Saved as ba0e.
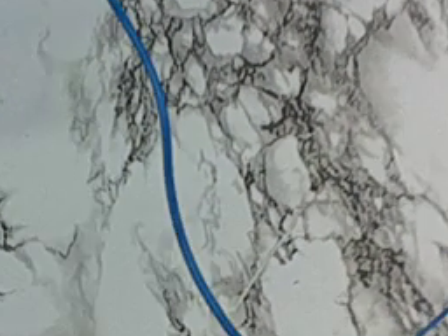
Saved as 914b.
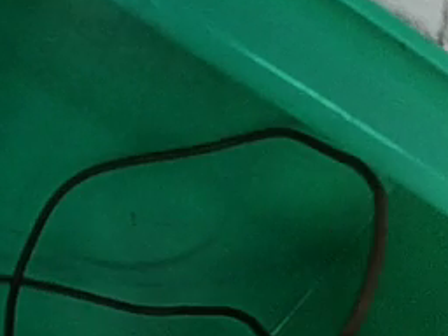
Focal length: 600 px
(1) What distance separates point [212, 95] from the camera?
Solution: 0.126 m
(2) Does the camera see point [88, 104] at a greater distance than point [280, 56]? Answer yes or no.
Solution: Yes
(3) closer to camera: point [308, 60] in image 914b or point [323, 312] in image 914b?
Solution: Point [308, 60] in image 914b
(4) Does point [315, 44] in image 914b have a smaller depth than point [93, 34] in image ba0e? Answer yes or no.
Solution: Yes
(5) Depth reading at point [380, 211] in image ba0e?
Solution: 0.298 m
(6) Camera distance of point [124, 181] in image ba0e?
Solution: 0.301 m
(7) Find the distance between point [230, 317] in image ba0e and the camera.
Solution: 0.270 m
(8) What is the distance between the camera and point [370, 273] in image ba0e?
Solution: 0.282 m
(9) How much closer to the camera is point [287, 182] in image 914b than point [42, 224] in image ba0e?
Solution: 0.154 m
